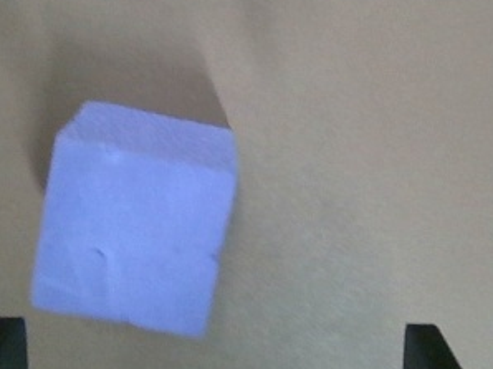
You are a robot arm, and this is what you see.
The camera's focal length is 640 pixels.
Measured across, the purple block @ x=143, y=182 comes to 0.06 meters.
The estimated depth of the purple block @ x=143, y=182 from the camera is 0.20 meters.
